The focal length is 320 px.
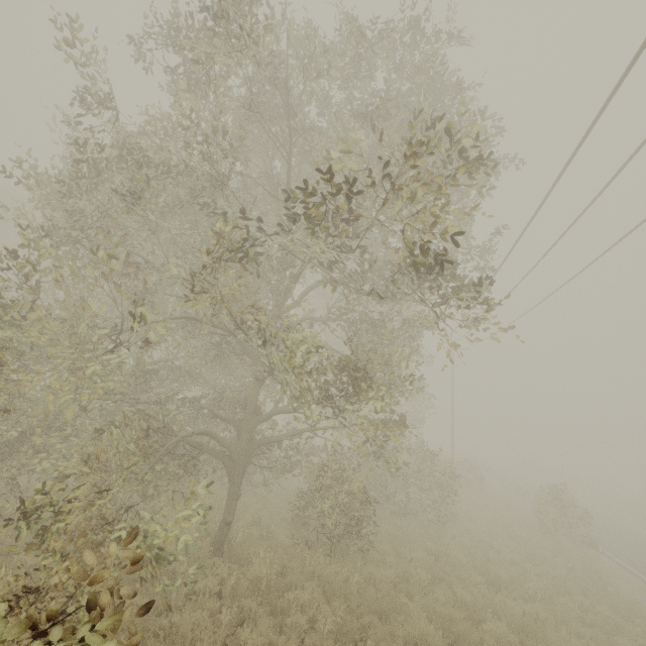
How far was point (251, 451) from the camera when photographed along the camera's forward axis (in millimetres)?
9273

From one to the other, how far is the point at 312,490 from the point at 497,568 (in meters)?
7.89

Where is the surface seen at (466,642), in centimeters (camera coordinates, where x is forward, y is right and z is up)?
(748, 333, -739)

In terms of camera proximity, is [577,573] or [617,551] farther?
[617,551]

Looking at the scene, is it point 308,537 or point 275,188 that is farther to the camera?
point 308,537

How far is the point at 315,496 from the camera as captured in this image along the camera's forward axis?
1070cm

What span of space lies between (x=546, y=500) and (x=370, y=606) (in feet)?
53.1

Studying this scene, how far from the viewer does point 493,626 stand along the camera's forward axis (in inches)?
309

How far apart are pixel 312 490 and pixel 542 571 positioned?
368 inches

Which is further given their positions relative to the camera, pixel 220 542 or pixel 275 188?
pixel 275 188

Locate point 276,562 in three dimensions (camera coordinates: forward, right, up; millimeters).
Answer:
(9250, -1344, -6865)

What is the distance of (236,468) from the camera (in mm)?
9047

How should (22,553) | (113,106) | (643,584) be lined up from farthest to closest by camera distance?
(643,584) > (22,553) > (113,106)

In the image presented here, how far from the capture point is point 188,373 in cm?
1116

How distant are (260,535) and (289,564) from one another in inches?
77.9

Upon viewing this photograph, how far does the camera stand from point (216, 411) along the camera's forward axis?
9.73 metres

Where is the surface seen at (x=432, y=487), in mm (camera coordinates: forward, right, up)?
(16938, 5743, -8601)

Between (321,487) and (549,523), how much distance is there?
15.1 meters

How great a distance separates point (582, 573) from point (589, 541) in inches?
257

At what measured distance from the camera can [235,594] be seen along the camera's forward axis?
23.9 ft

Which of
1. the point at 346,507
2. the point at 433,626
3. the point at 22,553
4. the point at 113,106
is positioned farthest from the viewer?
the point at 346,507

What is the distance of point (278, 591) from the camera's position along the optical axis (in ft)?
26.6

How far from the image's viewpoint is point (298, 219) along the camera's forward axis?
4852 millimetres
